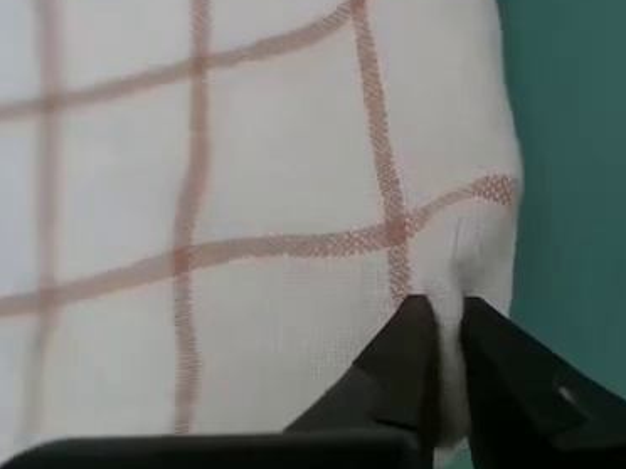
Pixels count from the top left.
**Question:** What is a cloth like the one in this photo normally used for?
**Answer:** Wiping or drying things

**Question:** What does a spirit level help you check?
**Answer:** Whether a surface is level

**Question:** dist the checked fabric near (x=189, y=192) to the surface at (x=41, y=111)? Use mm.
**Answer:** approx. 58 mm

**Question:** From the camera's point of view, which is nearer: the surface at (x=448, y=34) or the surface at (x=360, y=397)?
**Answer:** the surface at (x=360, y=397)

**Question:** camera to the checked fabric near (x=189, y=192) distance pls
Use mm.
**Answer:** approx. 166 mm

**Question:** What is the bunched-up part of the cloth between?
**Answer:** The dark gripper fingers

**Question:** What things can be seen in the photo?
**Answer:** A checked cloth, dark gripper fingers and a green surface

